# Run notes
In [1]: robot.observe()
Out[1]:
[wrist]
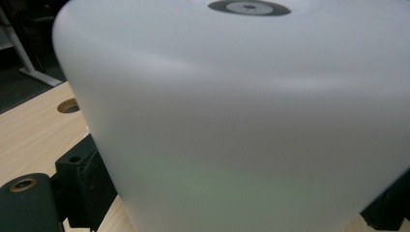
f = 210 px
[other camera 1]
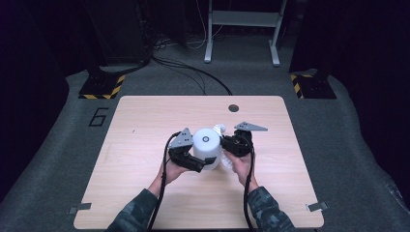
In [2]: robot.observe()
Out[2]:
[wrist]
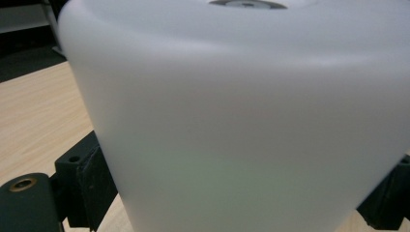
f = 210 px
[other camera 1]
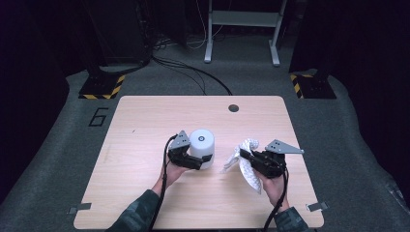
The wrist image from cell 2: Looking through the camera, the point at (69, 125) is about 0.26 m away.
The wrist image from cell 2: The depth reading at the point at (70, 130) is 0.25 m.
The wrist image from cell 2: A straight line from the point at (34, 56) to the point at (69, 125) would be 2.00 m long.
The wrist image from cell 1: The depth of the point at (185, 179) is 0.05 m.
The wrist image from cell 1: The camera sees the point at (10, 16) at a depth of 1.48 m.
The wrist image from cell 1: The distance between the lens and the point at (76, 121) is 0.35 m.
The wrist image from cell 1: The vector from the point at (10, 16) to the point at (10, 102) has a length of 0.63 m.
